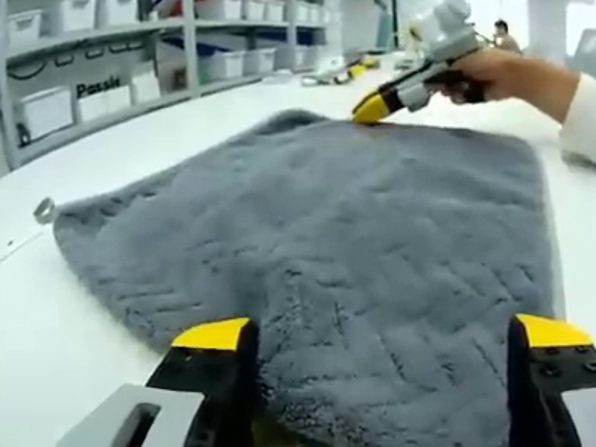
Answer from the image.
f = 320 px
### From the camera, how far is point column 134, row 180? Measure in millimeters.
Approximately 363 millimeters.

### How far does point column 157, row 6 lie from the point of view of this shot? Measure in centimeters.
That's 233.3 centimeters.

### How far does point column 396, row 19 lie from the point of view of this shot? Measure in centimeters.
About 180.5 centimeters.

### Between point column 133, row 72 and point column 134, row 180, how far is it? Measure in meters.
approx 2.695 meters

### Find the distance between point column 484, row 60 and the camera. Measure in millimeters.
307 millimeters or so.

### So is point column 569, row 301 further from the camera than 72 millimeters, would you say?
Yes

